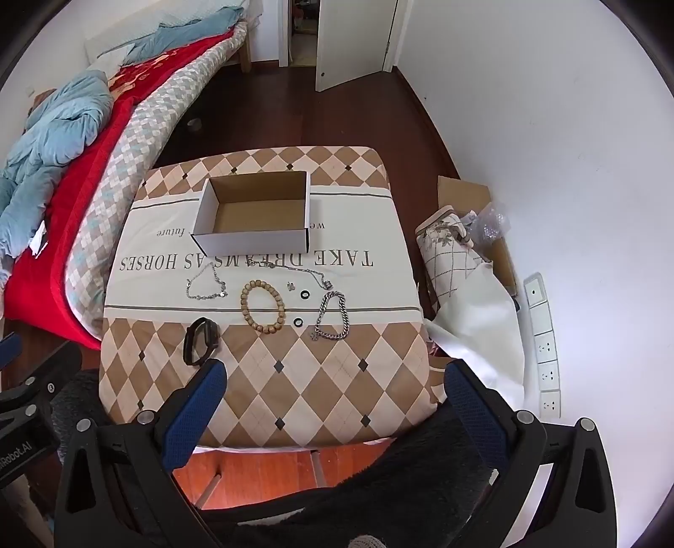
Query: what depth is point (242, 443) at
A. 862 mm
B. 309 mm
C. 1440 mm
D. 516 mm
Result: B
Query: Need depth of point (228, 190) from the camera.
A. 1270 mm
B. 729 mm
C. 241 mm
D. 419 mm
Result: D
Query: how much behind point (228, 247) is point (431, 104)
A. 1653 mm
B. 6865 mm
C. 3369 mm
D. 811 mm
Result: D
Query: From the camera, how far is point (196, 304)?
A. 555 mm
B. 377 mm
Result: B
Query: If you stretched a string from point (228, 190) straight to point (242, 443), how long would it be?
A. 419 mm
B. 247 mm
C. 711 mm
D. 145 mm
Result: A
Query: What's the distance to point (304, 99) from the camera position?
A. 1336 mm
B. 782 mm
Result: A
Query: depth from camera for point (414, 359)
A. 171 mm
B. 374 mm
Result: B
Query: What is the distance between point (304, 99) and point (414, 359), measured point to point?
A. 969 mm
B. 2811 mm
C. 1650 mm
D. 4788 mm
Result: C
